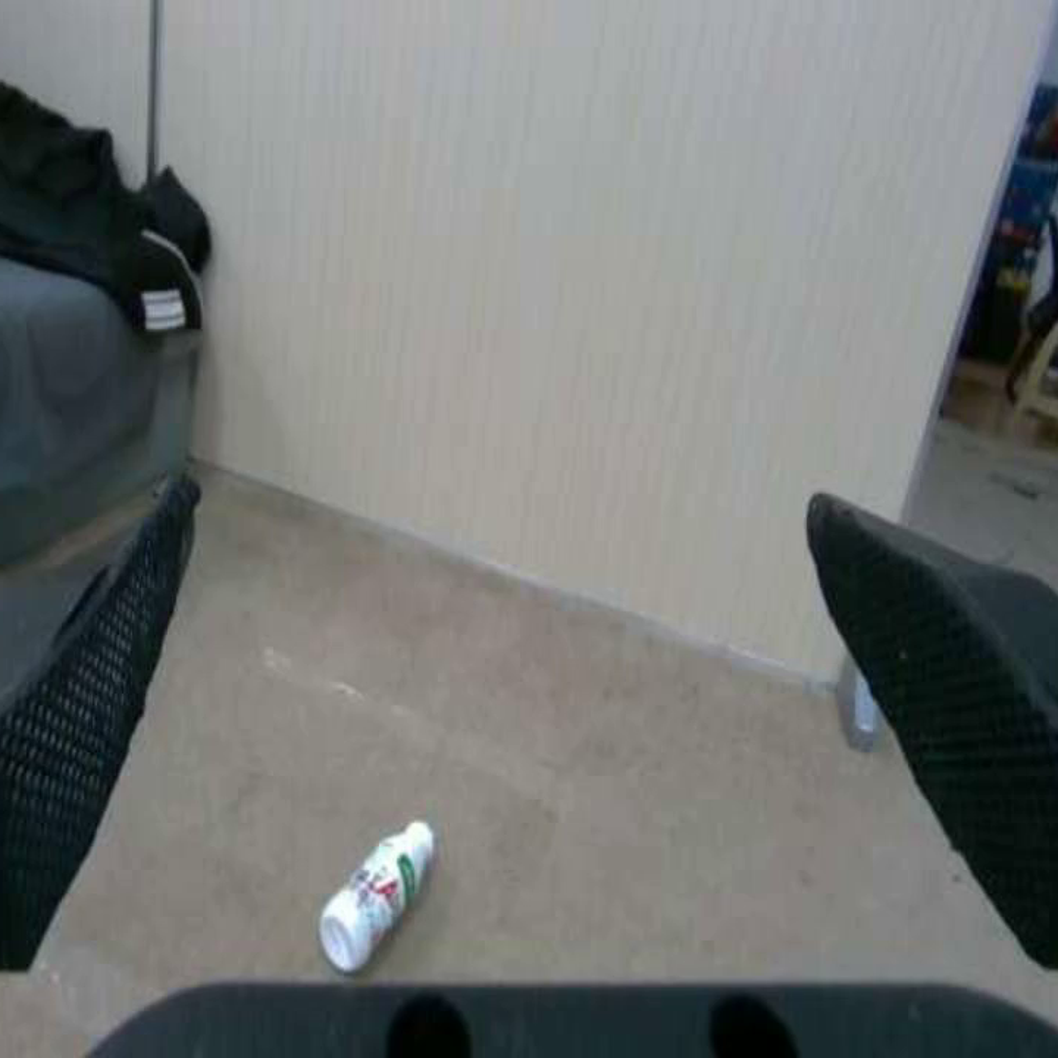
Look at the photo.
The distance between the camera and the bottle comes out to 62.6cm.
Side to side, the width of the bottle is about 5.6cm.
